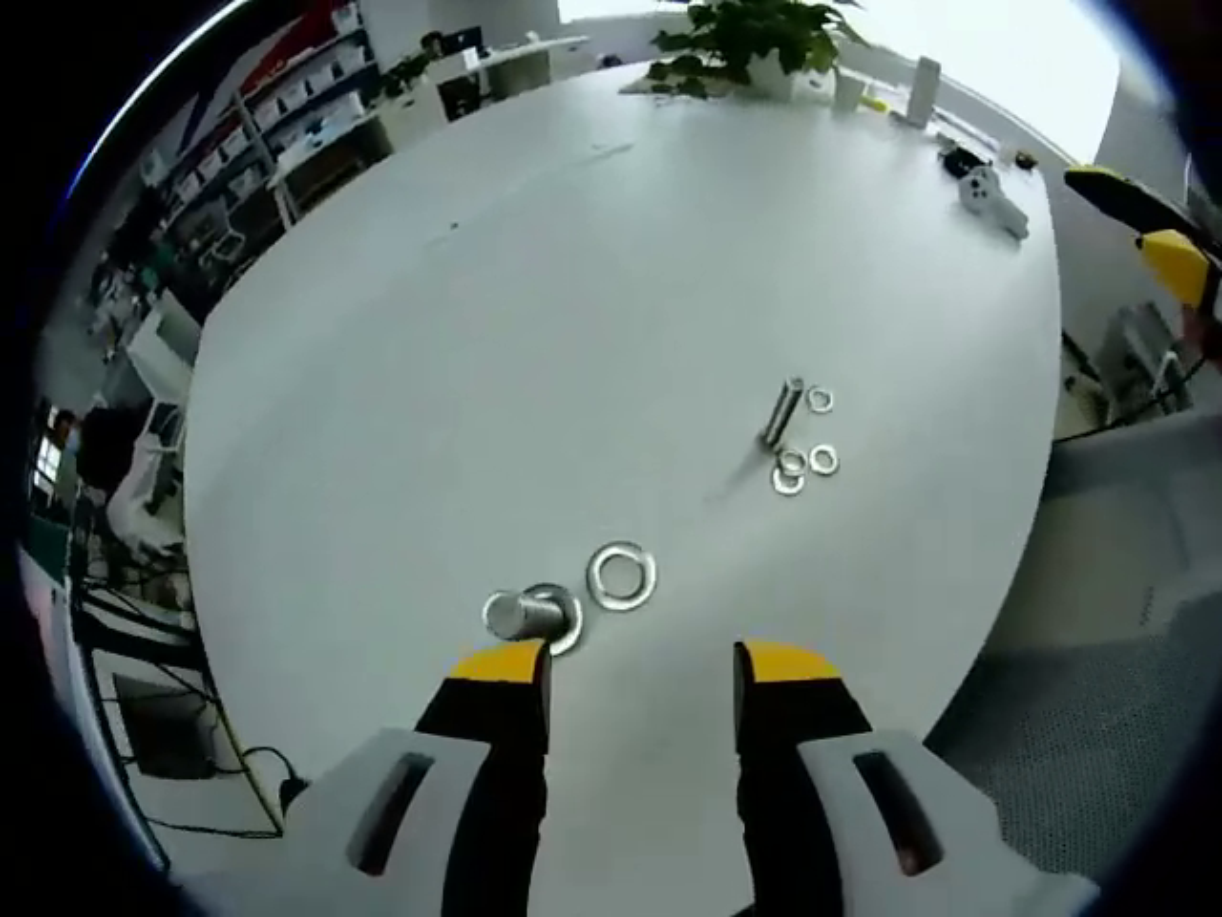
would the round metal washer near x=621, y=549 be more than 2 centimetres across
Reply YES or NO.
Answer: YES
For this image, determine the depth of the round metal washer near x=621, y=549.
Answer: I'd say 210 millimetres.
